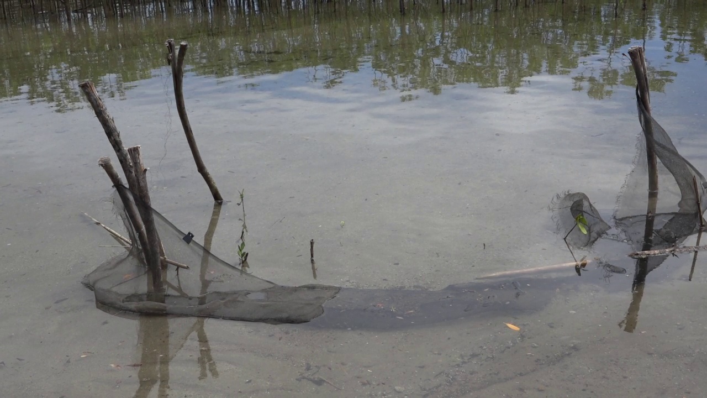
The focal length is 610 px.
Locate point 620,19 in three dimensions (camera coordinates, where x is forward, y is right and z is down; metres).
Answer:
(10.18, 4.41, -2.97)

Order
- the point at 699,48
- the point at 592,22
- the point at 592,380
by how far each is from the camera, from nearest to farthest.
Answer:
the point at 592,380 → the point at 699,48 → the point at 592,22

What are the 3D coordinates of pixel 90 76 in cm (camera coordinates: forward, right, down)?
(823, -352, -164)

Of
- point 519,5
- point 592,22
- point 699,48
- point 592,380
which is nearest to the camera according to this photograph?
point 592,380

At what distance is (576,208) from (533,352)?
1.21m

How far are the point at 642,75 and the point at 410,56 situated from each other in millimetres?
5212

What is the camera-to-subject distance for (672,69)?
21.7 feet

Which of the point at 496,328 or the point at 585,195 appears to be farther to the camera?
the point at 585,195

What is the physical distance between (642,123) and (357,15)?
9.75m

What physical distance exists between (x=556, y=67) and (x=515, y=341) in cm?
536

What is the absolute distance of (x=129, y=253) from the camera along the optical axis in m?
3.10

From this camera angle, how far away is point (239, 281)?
9.78 ft

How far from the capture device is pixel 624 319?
2729mm

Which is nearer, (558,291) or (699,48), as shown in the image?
(558,291)

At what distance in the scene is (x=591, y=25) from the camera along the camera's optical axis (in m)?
9.88

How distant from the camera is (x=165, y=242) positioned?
3068 millimetres

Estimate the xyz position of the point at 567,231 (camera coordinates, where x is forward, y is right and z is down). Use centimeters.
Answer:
(346, 121, 18)

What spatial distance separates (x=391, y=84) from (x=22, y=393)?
17.1ft

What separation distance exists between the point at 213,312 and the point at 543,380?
1.48 m

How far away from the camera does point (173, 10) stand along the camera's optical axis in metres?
14.9

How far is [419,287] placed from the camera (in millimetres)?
3072

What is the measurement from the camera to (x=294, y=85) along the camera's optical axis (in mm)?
7152

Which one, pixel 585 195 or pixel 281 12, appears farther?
pixel 281 12
